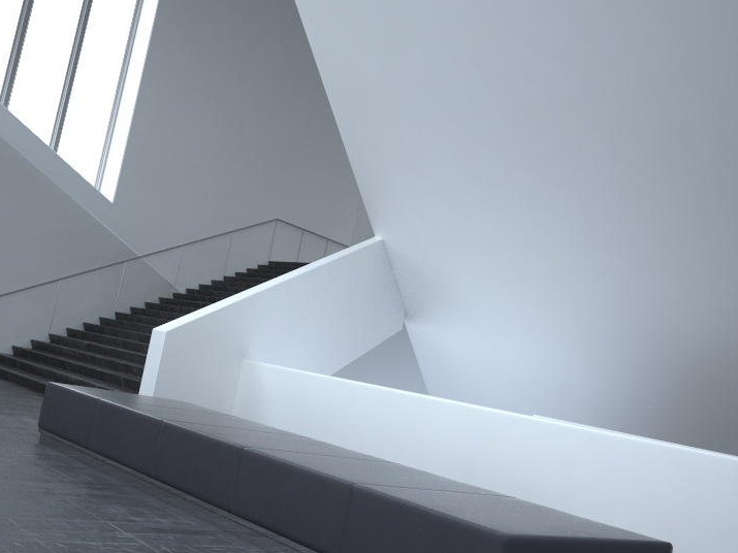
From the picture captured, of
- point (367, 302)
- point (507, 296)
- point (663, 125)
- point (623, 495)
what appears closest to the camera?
point (623, 495)

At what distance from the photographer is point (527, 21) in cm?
993

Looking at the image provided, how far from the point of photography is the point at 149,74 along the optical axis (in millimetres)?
19452

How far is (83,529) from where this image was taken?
5.35 metres

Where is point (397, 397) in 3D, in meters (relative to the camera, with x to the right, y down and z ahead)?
(0.33, 1.40, 10.61)

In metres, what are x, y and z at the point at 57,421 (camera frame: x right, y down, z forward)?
(-2.84, 1.32, 8.35)

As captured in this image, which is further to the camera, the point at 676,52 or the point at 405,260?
the point at 405,260

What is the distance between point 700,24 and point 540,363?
7864mm

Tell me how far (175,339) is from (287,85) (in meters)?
12.7

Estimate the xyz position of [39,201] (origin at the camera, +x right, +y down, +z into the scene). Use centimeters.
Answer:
(-632, -144, 1754)

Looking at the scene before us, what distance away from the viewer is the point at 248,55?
2190 centimetres

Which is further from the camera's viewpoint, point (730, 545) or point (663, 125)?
point (663, 125)

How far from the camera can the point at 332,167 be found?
2507 cm

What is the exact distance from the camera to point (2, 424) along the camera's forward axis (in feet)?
30.9

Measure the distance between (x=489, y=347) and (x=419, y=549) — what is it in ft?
38.4

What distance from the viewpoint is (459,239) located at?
1450 centimetres

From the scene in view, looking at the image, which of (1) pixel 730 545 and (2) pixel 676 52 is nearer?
(1) pixel 730 545

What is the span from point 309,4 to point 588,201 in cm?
523

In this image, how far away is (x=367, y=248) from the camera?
646 inches

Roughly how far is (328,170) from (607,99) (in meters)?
15.6

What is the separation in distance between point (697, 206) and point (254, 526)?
6215 mm

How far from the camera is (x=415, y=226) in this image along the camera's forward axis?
50.7 feet

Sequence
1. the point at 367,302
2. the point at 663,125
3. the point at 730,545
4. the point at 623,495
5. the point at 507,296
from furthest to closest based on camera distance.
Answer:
1. the point at 367,302
2. the point at 507,296
3. the point at 663,125
4. the point at 623,495
5. the point at 730,545
